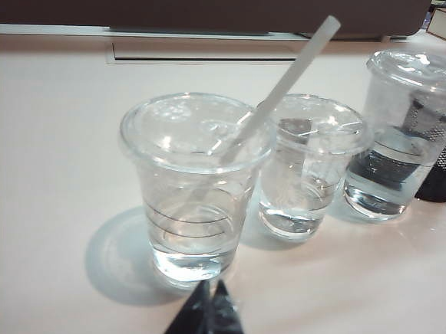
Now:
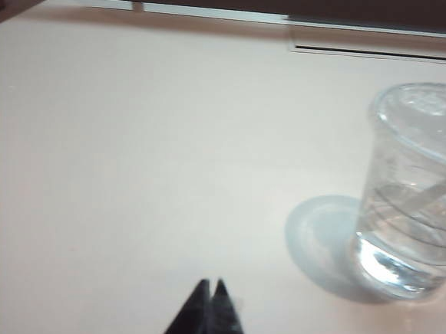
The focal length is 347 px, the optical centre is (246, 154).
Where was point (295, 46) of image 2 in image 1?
[114, 58]
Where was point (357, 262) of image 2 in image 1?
[156, 267]
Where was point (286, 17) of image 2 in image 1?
[108, 28]
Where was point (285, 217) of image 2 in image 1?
[86, 241]
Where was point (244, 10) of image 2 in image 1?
[54, 23]
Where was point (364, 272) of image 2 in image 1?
[162, 275]
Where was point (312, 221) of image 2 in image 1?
[116, 238]
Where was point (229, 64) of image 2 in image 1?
[35, 84]
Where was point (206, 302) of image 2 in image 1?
on the gripper
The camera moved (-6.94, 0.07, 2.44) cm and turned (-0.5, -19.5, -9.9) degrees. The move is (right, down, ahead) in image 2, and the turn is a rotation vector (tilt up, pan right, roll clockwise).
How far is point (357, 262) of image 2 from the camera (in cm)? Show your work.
Match in image 1: (156, 267)
Lens distortion: small
With the camera's turn undone = (156, 267) rotated by (0.5, 19.5, 9.9) degrees = (259, 253)
Disparity in x = 259 − 357 = -98 px
Pixels from centre = 259 − 246 = 13 px
Depth = (focal length × move right − pixels from centre × move ahead) ÷ disparity = (347 × (-6.94) − 13 × 2.44) ÷ (-98) = (-2408.18 − 31.72) ÷ (-98) = -2439.9 ÷ (-98) = 24.9 cm
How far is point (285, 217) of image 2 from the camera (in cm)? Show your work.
Match in image 1: (86, 241)
Lens distortion: small
With the camera's turn undone = (86, 241) rotated by (0.5, 19.5, 9.9) degrees = (203, 213)
Disparity in x = 203 − 285 = -82 px
Pixels from centre = 203 − 246 = -43 px
Depth = (focal length × move right − pixels from centre × move ahead) ÷ disparity = (347 × (-6.94) − (-43) × 2.44) ÷ (-82) = (-2408.18 − (-104.92)) ÷ (-82) = -2303.26 ÷ (-82) = 28.1 cm
